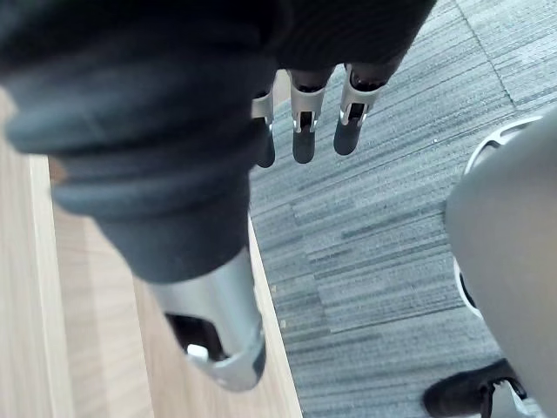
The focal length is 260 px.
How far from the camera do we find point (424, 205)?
0.532 metres

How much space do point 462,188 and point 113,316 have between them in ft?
2.360

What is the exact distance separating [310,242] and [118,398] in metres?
0.539

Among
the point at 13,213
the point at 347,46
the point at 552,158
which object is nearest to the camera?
the point at 347,46

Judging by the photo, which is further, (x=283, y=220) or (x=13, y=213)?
(x=283, y=220)

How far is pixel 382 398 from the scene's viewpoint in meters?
0.524

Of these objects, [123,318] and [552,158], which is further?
[123,318]

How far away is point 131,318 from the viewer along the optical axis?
0.666m

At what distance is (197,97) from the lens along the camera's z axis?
45 mm

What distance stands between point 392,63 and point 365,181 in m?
0.527

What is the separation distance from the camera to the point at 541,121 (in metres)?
0.117

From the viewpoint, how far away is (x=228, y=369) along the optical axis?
69 mm

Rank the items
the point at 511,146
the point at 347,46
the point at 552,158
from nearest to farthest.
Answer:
the point at 347,46
the point at 552,158
the point at 511,146

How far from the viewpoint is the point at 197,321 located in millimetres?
65

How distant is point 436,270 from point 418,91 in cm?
37.5

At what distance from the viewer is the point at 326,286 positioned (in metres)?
0.591

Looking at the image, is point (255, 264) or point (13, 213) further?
point (255, 264)

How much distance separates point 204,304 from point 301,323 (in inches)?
23.23

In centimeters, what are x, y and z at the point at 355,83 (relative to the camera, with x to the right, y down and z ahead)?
(3.9, -6.2, 12.1)

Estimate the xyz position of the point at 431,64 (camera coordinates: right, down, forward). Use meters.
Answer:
(0.340, -0.329, 0.554)

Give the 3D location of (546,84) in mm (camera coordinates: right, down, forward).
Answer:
(512, -249, 471)

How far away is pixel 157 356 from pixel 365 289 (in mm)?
521

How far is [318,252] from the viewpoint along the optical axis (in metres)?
0.606
